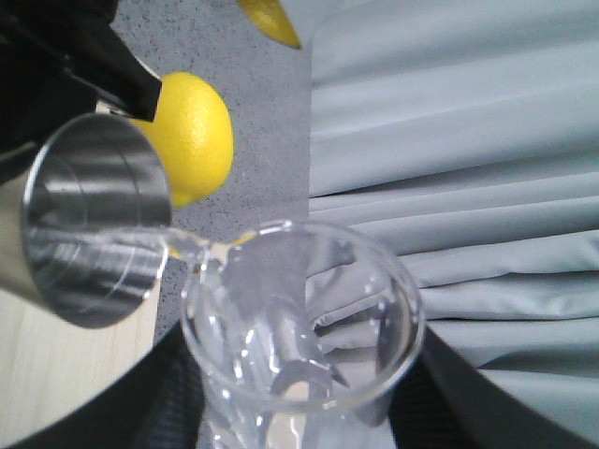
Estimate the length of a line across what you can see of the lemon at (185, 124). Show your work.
True span: about 7.6 cm
Edge pixels: (163, 76), (215, 190)
Apparent span = sqrt((215 - 163)^2 + (190 - 76)^2) = 125 px
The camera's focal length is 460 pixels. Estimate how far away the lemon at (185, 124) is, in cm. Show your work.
Depth = focal length * true span / apparent span = 460 * 7.6 / 125 = 28.0 cm
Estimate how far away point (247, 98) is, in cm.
51.6
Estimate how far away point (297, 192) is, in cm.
63.0
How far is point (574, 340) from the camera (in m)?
0.481
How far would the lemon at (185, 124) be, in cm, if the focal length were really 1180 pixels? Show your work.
Depth = focal length * true span / apparent span = 1180 * 7.6 / 125 = 71.7 cm
